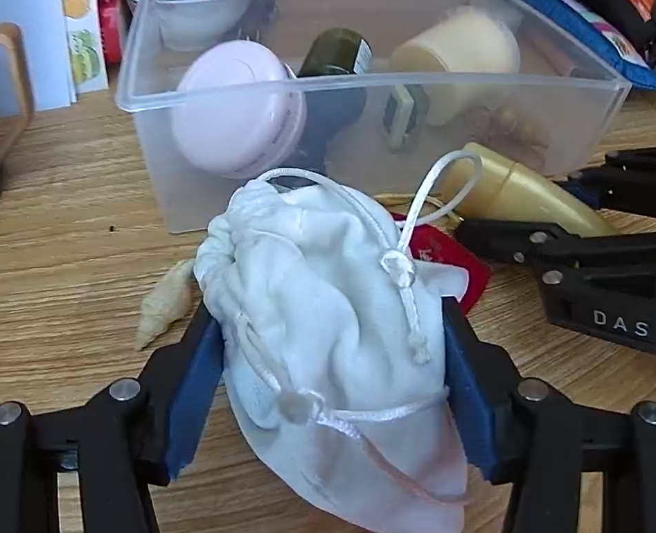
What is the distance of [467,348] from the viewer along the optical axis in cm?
9.5

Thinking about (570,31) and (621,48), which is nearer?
(621,48)

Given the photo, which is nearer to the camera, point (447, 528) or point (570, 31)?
point (447, 528)

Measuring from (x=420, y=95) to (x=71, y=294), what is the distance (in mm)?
165

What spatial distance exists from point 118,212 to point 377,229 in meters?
0.131

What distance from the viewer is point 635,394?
0.156 m

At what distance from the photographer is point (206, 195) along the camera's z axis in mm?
169

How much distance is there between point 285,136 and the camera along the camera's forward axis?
0.504ft

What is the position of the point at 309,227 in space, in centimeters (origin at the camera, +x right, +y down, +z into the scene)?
(-0.5, -1.1, 11.9)

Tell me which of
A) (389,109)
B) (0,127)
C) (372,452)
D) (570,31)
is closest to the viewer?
(372,452)

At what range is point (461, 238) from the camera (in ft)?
0.607

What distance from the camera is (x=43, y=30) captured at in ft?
0.616

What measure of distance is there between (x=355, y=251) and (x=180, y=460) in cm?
7.1

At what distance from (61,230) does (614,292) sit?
22.7 cm

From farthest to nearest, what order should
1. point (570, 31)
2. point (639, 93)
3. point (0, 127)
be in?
point (639, 93) → point (570, 31) → point (0, 127)

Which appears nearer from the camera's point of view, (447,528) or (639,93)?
(447,528)

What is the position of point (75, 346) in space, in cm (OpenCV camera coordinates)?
(-9.8, 3.5, 14.4)

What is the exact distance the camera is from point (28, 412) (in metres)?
0.067

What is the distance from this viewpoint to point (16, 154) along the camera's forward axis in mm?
197

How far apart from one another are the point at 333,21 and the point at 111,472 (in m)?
0.297

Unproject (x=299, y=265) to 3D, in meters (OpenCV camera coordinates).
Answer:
(-0.007, 0.000, 0.111)

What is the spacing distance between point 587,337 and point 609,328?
68 millimetres

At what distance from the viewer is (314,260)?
117 millimetres
